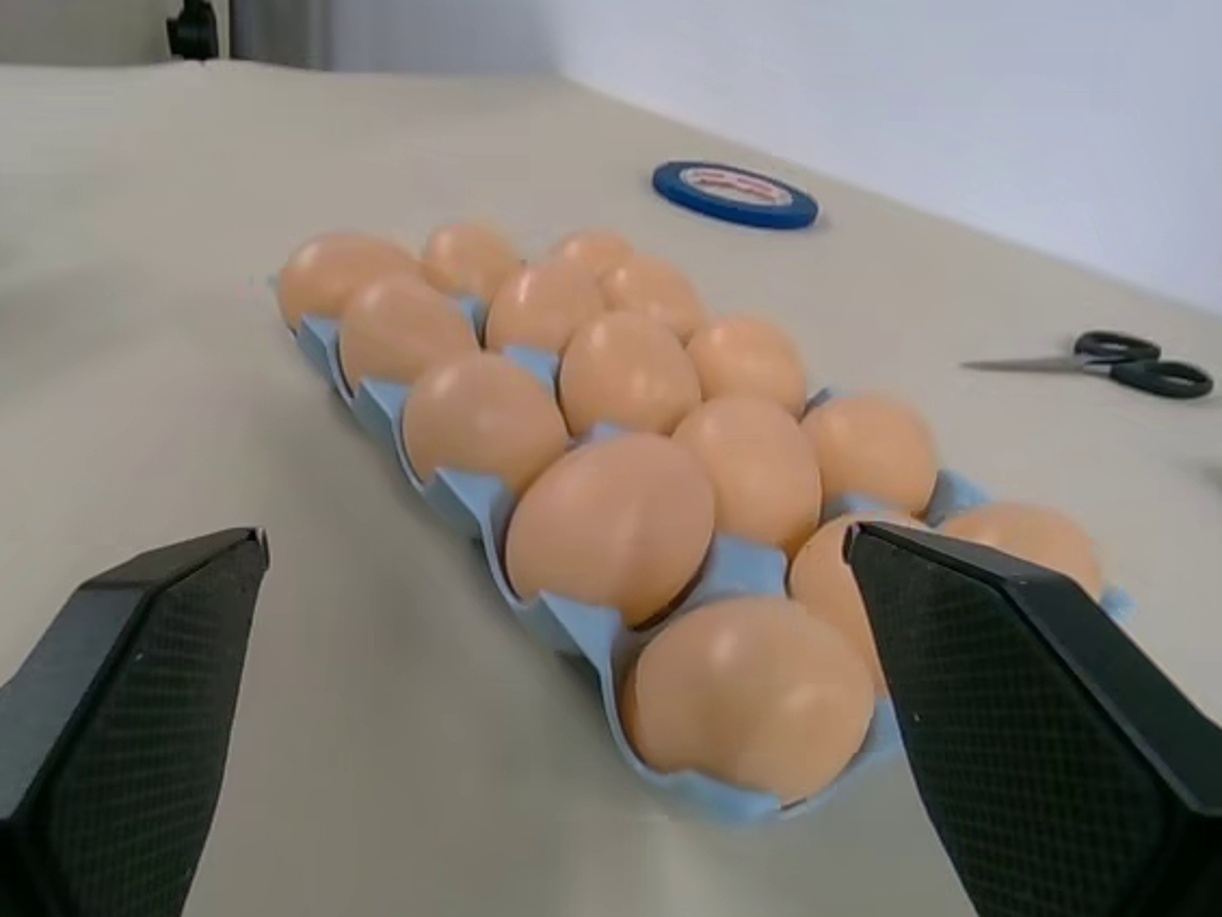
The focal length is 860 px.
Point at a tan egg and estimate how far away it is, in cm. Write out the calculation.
Position in the image: (608, 530)
Opposite edges: (521, 501), (709, 545)
Size in pixels = √((709 − 521)² + (545 − 501)²) = 193 px
Real size ≈ 4.3 cm
Depth = focal length × real size / size in pixels = 860 × 4.3 / 193 = 19.2 cm
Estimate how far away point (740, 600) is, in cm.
17.7
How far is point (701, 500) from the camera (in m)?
0.20
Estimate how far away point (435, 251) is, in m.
0.30
